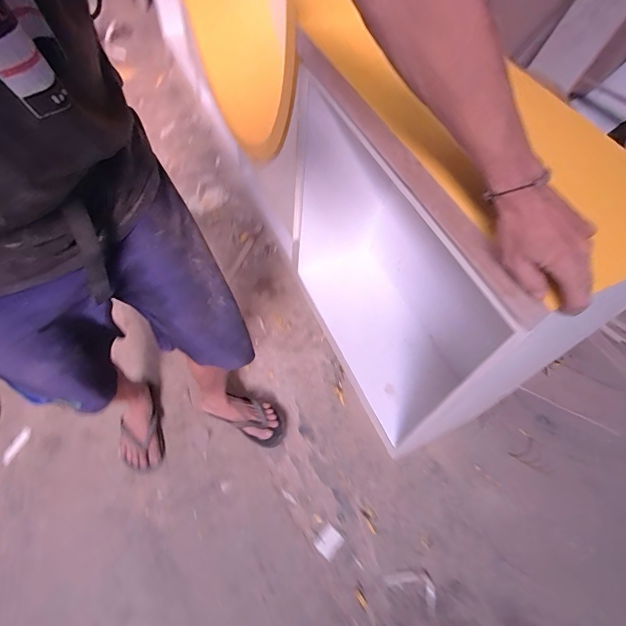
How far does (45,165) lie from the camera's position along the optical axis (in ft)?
1.00

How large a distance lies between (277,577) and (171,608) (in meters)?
0.25

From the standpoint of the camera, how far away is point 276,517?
3.465ft

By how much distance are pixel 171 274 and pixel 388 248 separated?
98.2cm

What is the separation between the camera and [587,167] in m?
0.69

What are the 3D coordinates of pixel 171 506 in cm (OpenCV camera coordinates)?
(-38.2, 52.3, 104.2)

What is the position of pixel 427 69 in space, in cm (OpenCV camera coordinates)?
(9.7, -20.5, 32.5)

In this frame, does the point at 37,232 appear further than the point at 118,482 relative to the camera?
No

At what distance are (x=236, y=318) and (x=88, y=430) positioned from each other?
0.69 m

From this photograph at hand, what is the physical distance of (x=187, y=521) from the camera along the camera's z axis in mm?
1023

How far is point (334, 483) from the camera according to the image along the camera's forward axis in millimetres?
1120

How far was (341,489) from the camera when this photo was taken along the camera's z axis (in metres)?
1.11

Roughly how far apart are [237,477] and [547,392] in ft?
3.50

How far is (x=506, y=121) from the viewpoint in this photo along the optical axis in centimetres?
34.5

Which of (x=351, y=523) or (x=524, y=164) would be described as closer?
(x=524, y=164)

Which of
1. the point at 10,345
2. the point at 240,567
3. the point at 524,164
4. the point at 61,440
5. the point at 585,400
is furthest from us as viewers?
the point at 585,400

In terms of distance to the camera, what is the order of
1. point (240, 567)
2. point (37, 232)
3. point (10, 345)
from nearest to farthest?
point (37, 232)
point (10, 345)
point (240, 567)

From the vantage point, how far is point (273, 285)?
149.3 cm

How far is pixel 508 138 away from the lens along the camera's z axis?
0.35 meters

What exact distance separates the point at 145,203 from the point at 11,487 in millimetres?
968

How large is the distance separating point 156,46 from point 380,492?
2.60 metres

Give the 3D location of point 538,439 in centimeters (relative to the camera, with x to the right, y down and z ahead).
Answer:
(71.6, 40.4, 122.5)
